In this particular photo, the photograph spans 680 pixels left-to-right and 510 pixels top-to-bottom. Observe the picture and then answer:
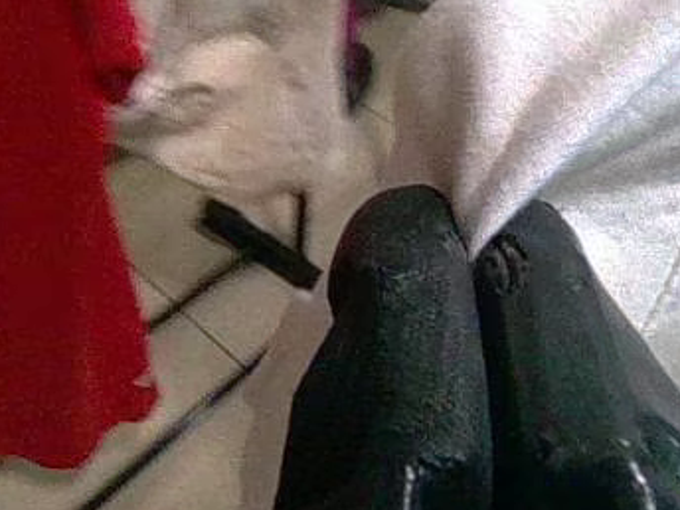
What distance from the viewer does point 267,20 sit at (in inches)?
24.87

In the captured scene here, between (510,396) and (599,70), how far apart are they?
4.1 cm

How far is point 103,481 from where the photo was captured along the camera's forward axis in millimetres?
878

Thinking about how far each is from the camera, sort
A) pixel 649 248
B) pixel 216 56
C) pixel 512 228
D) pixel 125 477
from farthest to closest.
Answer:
1. pixel 125 477
2. pixel 216 56
3. pixel 649 248
4. pixel 512 228

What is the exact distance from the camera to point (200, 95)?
2.138 ft

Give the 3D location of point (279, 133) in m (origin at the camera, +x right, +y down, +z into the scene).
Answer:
(-0.052, -0.107, 0.697)

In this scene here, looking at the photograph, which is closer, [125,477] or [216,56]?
[216,56]

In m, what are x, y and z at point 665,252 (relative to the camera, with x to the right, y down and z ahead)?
(0.046, 0.000, 0.111)

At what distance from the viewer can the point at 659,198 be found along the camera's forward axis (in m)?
0.108

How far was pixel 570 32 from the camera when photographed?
0.089 meters

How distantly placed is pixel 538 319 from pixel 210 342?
0.953 m

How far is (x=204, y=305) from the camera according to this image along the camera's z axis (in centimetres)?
103.9

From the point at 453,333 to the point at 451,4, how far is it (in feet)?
0.155

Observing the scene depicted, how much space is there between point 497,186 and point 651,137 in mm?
29

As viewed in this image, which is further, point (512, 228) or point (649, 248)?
point (649, 248)

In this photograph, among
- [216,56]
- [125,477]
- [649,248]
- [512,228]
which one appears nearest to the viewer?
[512,228]

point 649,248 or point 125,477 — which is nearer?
point 649,248

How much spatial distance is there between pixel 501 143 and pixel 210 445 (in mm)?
868

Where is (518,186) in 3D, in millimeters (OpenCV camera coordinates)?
(19, -7, 85)

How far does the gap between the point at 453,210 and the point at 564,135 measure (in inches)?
0.60

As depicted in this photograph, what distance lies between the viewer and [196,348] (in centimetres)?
99.2

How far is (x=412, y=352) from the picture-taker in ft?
0.213

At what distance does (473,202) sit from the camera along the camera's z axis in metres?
0.086
